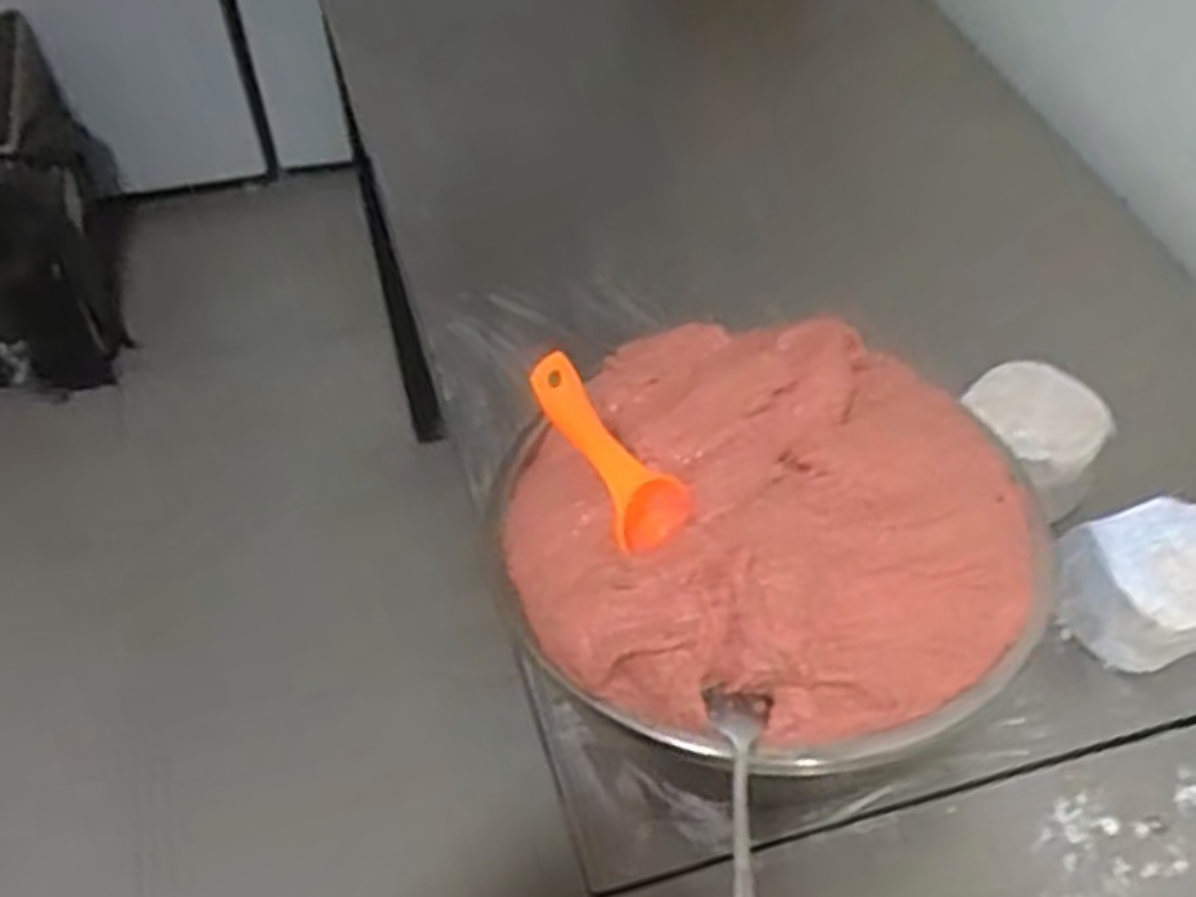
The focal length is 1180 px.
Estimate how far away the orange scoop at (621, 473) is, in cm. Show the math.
Edges: (553, 351), (666, 542)
Actual size: about 9.8 cm
Size in the image = sqrt((666 - 553)^2 + (542 - 351)^2) = 222 px
Distance from the camera = focal length * actual size / size in the image = 1180 * 9.8 / 222 = 52.1 cm
